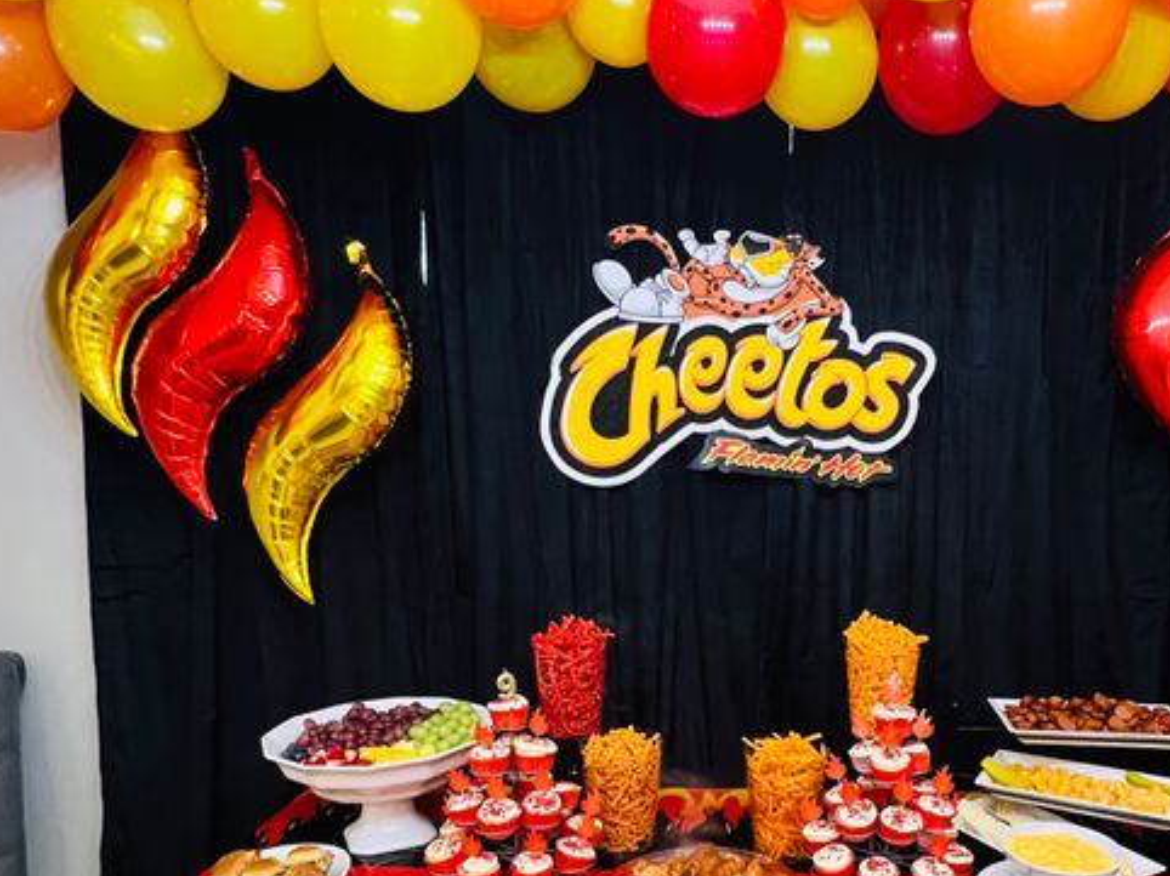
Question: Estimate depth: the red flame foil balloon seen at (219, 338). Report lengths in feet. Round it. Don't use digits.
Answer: six feet

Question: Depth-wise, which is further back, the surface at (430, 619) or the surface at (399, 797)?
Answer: the surface at (430, 619)

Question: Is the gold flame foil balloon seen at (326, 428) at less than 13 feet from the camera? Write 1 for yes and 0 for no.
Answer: 1

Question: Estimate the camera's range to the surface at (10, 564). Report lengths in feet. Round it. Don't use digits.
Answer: seven feet

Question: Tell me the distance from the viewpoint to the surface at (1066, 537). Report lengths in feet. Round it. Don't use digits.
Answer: seven feet

